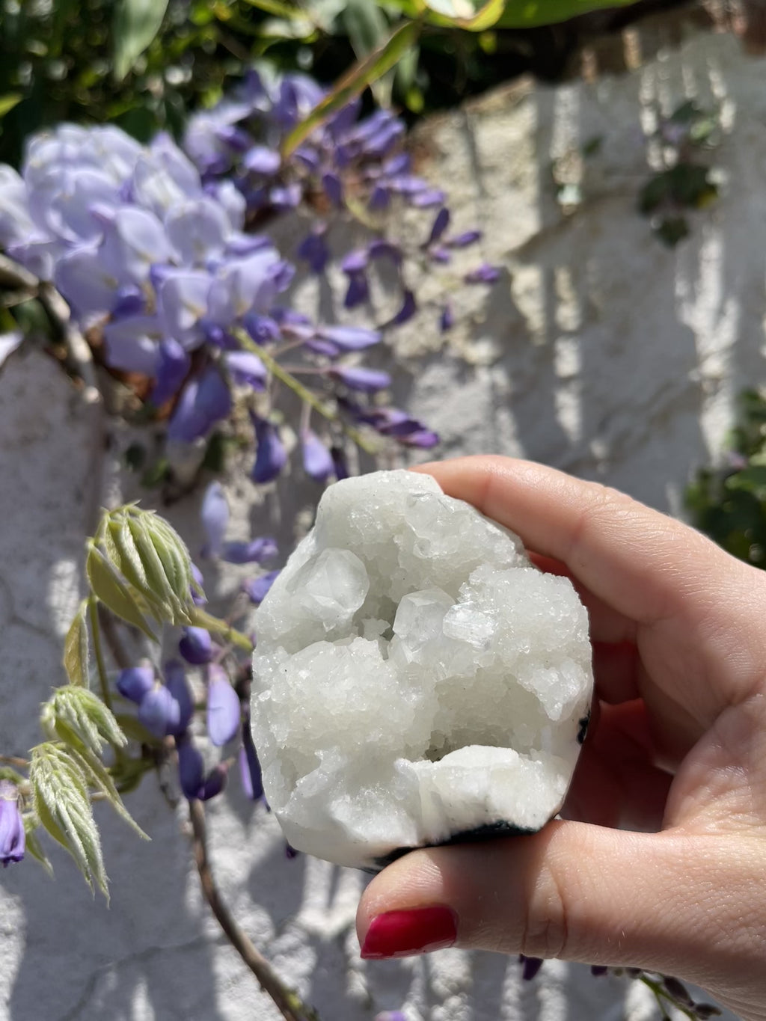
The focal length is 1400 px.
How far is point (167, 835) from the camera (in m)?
0.396
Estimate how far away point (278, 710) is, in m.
0.275
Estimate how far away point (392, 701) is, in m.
0.273
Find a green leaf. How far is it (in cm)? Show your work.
Location: (66, 810)
Edges: (40, 744), (108, 900)
Span in pixels = √((108 - 40)² + (900 - 744)²) = 170 px
True span ≈ 3.1 cm
Distance = focal length × true span / span in pixels = 1400 × 3.1 / 170 = 25.5 cm
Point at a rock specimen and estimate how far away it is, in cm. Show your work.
Location: (415, 677)
Edges: (411, 845), (418, 475)
Span in pixels = √((418 - 411)² + (845 - 475)²) = 370 px
True span ≈ 7.3 cm
Distance = focal length × true span / span in pixels = 1400 × 7.3 / 370 = 27.6 cm
